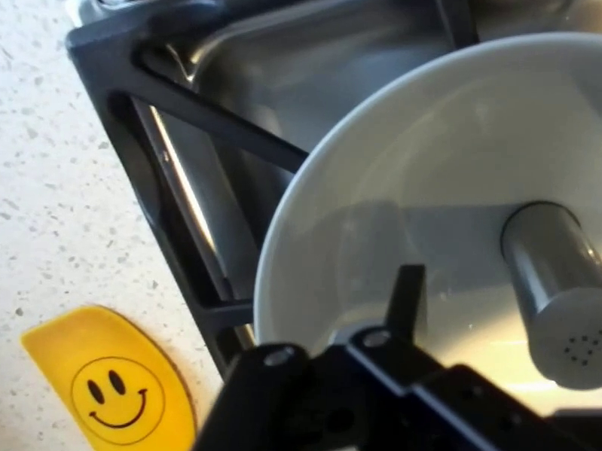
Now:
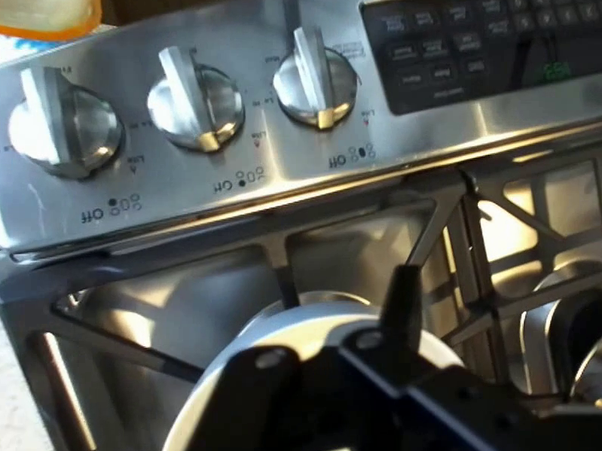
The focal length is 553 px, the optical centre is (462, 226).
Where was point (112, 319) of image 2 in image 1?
[239, 109]
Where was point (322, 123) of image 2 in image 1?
out of view
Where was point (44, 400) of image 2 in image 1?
[145, 195]
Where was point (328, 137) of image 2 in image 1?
out of view
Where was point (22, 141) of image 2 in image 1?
out of view
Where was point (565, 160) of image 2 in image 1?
out of view
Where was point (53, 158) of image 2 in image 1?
out of view
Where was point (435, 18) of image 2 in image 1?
out of view
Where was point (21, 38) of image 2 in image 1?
out of view
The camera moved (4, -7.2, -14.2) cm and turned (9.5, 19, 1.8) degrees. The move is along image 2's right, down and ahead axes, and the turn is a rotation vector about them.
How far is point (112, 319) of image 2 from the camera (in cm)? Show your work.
In image 1: (239, 109)
Lens distortion: small
With the camera's turn undone = (239, 109) rotated by (-9.5, -19, -1.8) degrees = (-12, 199)
Parallax in x = -12 - 112 = -124 px
Pixels from centre = -12 - 462 = -474 px
Depth = (focal length * move right - pixels from centre * move ahead) / parallax = (553 * 4 - (-474) * (-14.2)) / (-124) = (2212 - 6730.8) / (-124) = -4518.8 / (-124) = 36.4 cm
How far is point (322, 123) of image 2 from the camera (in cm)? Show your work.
In image 1: out of view, so can't triangulate
Estimated depth ≈ 35.8 cm
